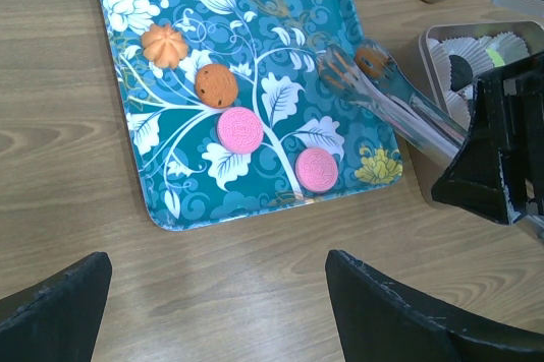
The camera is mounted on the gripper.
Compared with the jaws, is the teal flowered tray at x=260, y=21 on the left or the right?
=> right
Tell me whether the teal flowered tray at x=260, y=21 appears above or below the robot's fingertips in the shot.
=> above
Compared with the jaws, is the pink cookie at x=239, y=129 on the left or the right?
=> right
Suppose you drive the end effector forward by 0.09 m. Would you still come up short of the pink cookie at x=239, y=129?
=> yes
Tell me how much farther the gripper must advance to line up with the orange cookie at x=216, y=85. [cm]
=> 24.2 cm
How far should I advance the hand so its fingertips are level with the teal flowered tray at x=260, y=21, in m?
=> 0.320 m
